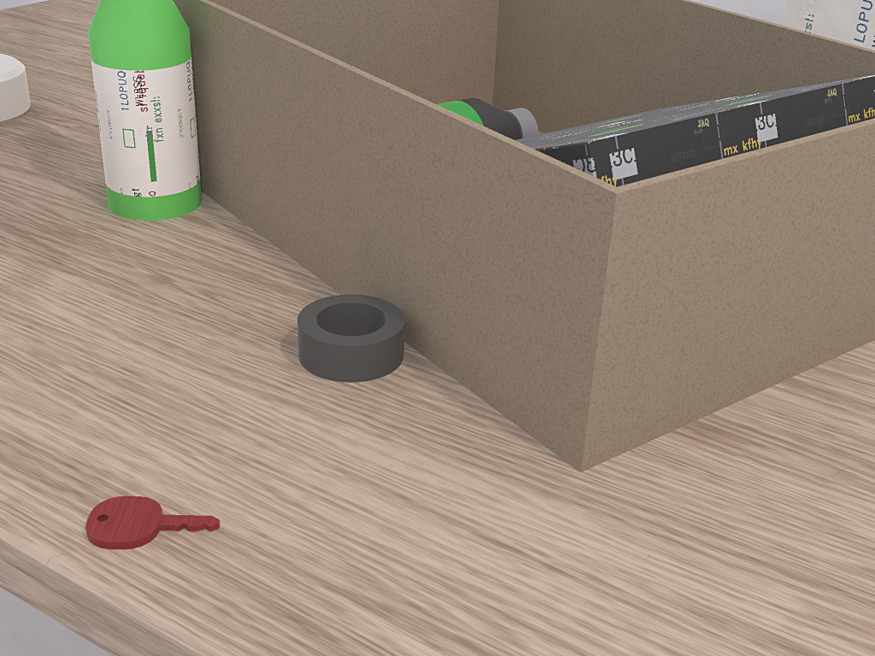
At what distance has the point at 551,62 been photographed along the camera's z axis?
76.0 cm

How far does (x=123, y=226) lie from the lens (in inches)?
24.51

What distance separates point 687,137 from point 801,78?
179mm

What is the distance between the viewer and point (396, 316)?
50.2 centimetres

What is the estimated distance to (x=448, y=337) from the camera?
48.7 centimetres

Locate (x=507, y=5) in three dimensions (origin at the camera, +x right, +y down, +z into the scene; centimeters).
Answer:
(5.0, -23.3, 78.2)

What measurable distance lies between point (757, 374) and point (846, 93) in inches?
5.78

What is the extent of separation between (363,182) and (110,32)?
0.595ft

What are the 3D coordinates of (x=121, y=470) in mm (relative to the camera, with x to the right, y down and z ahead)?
(-124, 56, 423)

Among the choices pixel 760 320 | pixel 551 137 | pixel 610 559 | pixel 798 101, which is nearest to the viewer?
pixel 610 559

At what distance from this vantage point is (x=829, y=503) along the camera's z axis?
1.386 feet

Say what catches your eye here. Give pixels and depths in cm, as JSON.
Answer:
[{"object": "key", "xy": [138, 523], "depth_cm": 39.1}]

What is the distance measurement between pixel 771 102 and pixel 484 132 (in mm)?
148

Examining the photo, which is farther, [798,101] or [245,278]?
[245,278]

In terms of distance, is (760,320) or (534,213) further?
(760,320)

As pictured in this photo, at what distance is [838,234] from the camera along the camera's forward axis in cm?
47.6

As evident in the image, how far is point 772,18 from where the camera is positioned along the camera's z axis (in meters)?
3.802

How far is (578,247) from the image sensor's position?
15.71 inches
